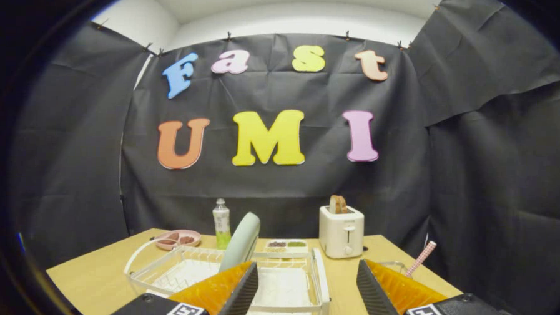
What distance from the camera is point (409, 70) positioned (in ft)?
3.264

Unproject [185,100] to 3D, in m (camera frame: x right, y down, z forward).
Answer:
(-0.541, -0.388, 1.009)

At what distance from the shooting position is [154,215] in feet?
2.951

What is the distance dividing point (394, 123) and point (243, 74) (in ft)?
2.931

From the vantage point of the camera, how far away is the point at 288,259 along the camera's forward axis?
530mm

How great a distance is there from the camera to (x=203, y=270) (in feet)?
1.423

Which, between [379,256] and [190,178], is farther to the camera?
[190,178]

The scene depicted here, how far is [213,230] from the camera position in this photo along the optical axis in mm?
894

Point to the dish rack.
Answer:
[320, 287]

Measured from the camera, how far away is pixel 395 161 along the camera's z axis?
37.18 inches

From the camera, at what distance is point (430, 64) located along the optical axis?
0.794 m

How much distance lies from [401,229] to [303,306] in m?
0.912

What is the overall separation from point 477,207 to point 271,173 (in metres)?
0.945

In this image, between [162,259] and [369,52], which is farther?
[369,52]

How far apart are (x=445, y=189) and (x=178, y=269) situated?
3.821 feet

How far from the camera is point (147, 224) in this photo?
888 millimetres

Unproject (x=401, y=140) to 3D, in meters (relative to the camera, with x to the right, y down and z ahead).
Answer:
(0.650, -0.129, 0.951)
